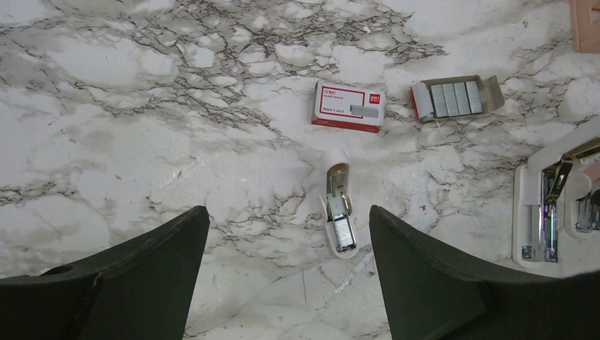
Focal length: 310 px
the red-and-white box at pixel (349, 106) left-right relation to gripper - right
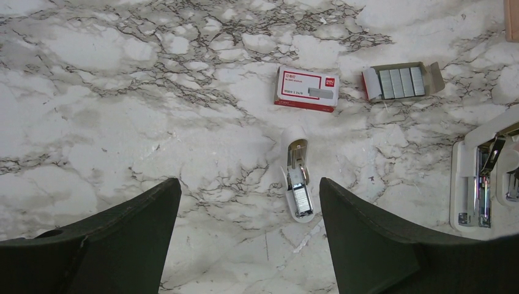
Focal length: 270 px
the red-and-white box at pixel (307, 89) left-right relation to gripper - right
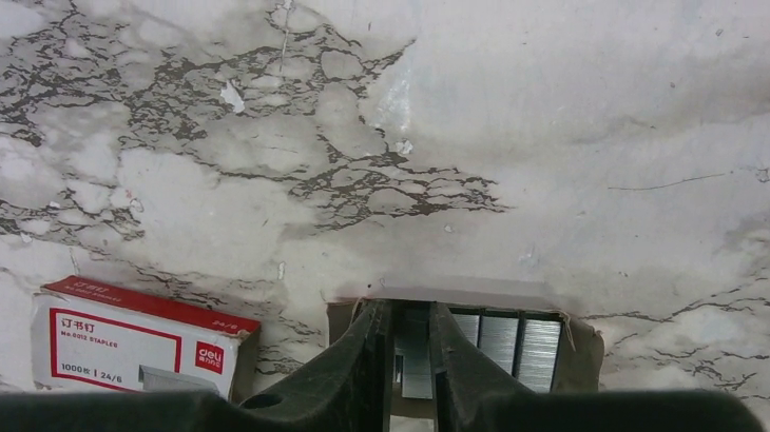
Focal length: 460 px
the red-and-white box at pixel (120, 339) left-right relation to gripper - left
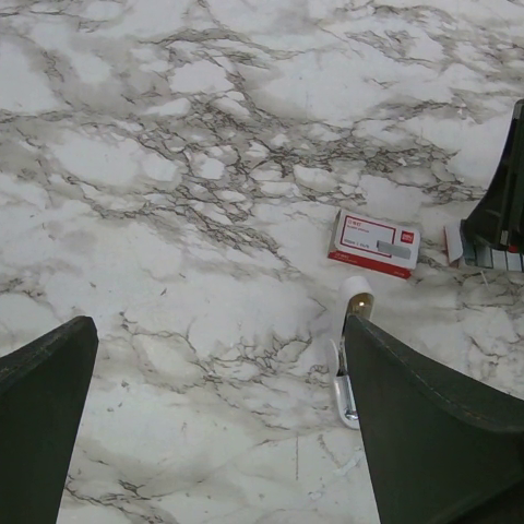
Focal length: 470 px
the red-and-white box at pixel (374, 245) left-right relation to gripper - right
